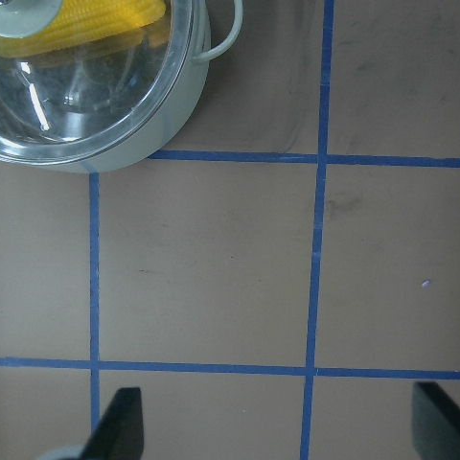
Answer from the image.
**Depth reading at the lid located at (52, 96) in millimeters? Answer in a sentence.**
In camera coordinates, the lid located at (52, 96) has a depth of 419 millimeters.

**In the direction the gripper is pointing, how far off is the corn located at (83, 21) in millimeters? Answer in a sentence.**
Projected onto the approach axis, the distance from the fingertips to the corn located at (83, 21) comes to 230 millimeters.

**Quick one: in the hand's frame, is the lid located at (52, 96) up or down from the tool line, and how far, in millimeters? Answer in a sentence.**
The gripper's vertical error to the lid located at (52, 96), expressed in its own frame, is 160 millimeters up.

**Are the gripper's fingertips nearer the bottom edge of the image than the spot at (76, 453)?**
No.

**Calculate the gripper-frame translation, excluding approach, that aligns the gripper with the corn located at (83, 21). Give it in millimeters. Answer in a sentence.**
The in-plane displacement between the gripper axis and the corn located at (83, 21) amounts to 144 millimeters to the left and 213 millimeters up.

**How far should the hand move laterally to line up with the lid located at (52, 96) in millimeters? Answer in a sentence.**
Relative to the jaws, the side-to-side position of the lid located at (52, 96) is 191 millimeters to the left.

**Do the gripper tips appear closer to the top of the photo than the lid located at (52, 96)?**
No.

